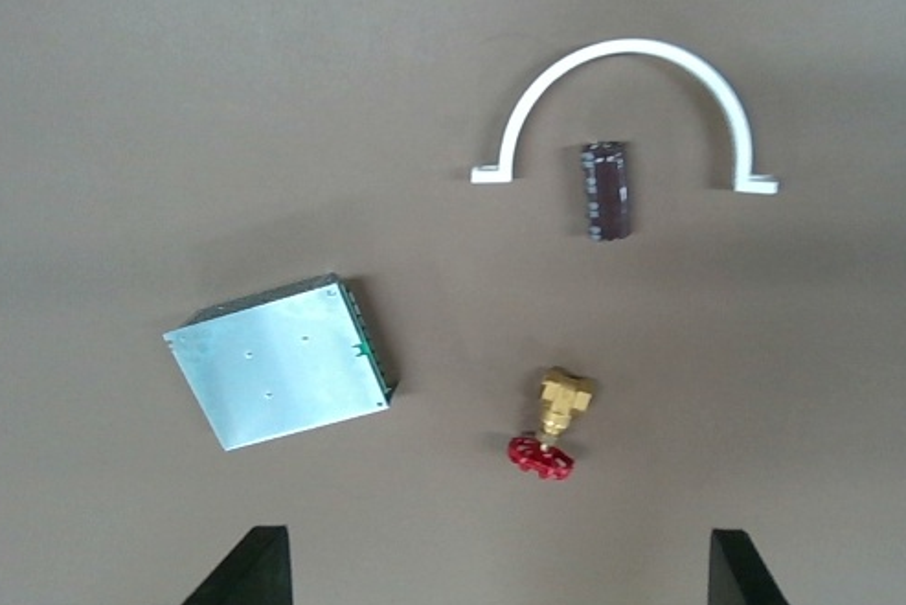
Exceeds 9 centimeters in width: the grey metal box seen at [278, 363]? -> Yes.
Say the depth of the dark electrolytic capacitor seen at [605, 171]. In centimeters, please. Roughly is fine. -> 46 centimeters, roughly.
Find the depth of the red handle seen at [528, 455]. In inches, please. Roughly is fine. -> About 21 inches.
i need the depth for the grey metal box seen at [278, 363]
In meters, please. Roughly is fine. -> It's roughly 0.49 meters from the lens.
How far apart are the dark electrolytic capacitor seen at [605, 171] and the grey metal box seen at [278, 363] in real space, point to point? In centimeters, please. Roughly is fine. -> Approximately 26 centimeters.
